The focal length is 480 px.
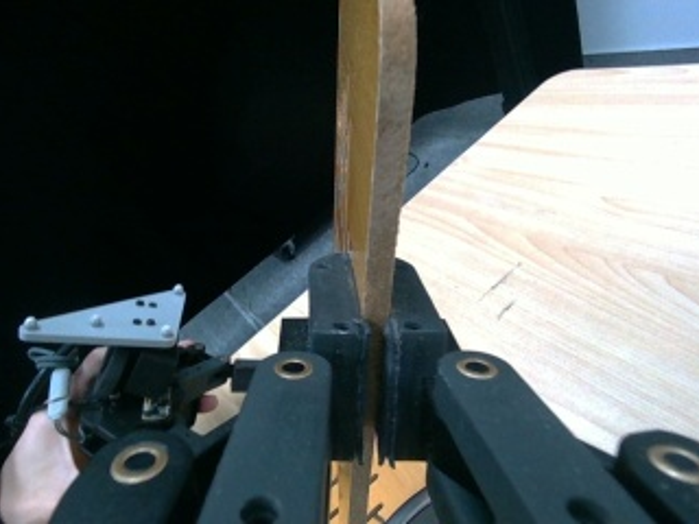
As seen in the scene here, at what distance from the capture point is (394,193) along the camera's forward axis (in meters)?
0.073

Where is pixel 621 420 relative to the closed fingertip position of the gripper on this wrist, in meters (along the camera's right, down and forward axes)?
(0.130, 0.070, 0.125)

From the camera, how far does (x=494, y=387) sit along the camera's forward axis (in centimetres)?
6.9

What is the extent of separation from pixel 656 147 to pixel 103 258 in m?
1.109

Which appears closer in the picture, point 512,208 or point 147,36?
point 512,208

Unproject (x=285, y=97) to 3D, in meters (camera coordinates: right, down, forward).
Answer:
(-0.176, -0.447, 1.274)

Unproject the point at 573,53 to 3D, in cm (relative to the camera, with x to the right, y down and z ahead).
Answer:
(63.7, -59.6, 139.2)

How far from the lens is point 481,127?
68.68 inches

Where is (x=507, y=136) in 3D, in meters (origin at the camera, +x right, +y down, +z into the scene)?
(0.153, -0.122, 0.472)

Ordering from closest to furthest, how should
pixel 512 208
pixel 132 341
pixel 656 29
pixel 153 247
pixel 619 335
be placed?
pixel 132 341
pixel 619 335
pixel 512 208
pixel 153 247
pixel 656 29

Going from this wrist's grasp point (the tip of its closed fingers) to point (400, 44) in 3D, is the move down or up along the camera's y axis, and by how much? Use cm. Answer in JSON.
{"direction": "up", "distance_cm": 3.5}

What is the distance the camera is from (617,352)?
0.865ft

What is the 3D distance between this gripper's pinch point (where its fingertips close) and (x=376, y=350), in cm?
3.0

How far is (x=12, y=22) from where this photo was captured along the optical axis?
2.777 ft

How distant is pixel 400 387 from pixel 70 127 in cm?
111.3

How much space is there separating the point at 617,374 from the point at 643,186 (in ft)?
0.522

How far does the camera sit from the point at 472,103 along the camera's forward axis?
6.261ft

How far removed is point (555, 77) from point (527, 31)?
3.366 feet

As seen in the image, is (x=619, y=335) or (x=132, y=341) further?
(x=619, y=335)

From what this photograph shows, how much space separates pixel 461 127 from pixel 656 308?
1647 mm

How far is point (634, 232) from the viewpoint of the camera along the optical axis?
12.56 inches

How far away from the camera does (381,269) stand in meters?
0.080

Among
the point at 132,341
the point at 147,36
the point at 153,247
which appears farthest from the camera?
the point at 153,247

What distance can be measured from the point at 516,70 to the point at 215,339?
124.6 centimetres

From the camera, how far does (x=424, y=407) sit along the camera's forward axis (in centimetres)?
8.0

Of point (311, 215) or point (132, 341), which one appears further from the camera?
point (311, 215)

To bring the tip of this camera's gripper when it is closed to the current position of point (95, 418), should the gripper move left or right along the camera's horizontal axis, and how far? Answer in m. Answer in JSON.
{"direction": "left", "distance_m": 0.137}
